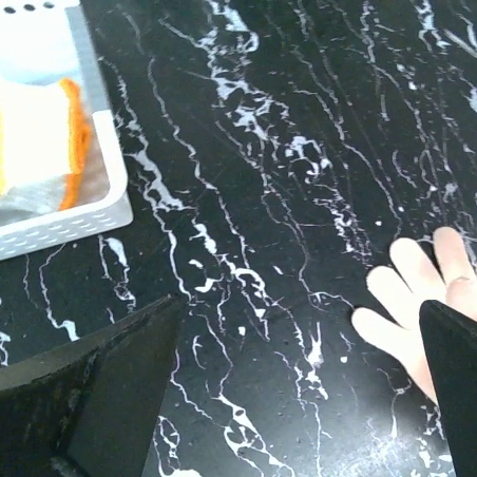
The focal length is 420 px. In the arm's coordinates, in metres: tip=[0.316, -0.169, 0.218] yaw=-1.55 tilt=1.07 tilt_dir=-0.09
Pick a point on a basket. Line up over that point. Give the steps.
Basket: pixel (36, 42)
Where the gripper would land: (253, 325)
Error right in the picture ≈ -0.192 m
Error up in the picture ≈ 0.235 m
Picture right, in the arm's axes = (cos(yaw), sin(yaw)) = (cos(-1.55), sin(-1.55)) = (0.021, -1.000)
Picture up, in the arm's axes = (-sin(yaw), cos(yaw)) = (1.000, 0.021)
Move = error right × picture right + error up × picture up = -0.192 × (0.021, -1.000) + 0.235 × (1.000, 0.021) = (0.231, 0.197) m
New position = tip + move = (0.316, -0.169) + (0.231, 0.197) = (0.547, 0.028) m
Distance to move = √(0.231² + 0.197²) = 0.304 m
Lined up before moving (within 0.02 m)? 0.304 ≥ 0.02, so no
